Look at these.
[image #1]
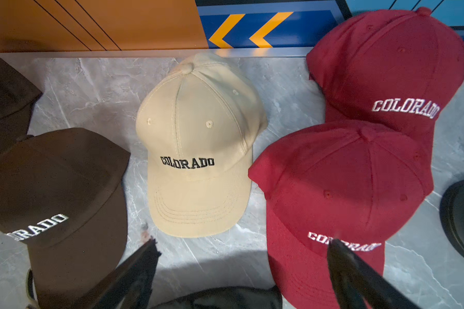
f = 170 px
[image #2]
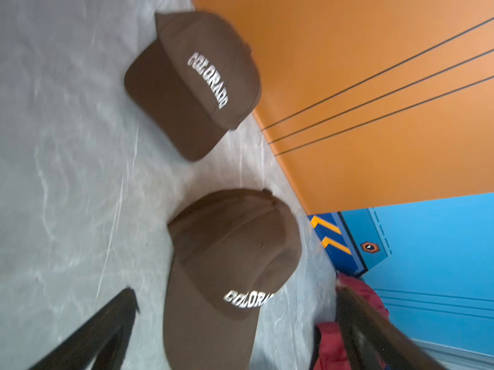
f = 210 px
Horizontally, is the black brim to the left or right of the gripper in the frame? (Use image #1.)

left

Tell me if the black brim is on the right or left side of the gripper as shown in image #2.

left

